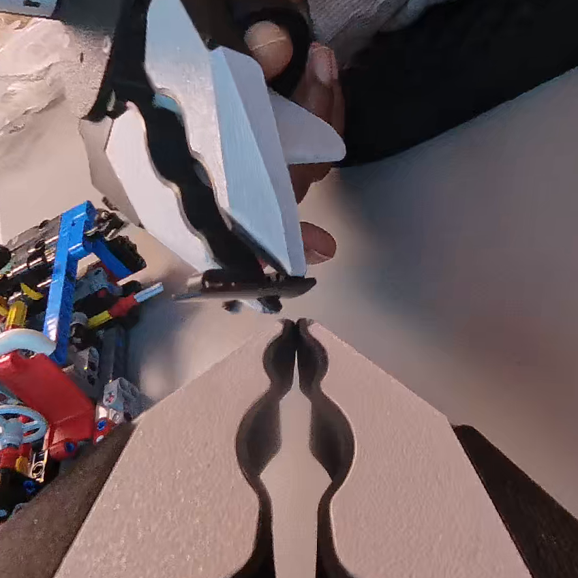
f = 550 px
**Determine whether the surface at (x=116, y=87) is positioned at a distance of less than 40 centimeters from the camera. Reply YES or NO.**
YES

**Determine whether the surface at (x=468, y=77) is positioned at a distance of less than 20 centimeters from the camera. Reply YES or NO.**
NO

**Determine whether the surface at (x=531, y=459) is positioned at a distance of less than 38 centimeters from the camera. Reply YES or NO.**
YES

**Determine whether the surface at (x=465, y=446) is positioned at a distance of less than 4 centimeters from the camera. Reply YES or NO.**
NO

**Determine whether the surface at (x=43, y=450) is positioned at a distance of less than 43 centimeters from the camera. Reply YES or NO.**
YES

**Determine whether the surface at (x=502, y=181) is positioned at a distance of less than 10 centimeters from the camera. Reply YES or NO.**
NO

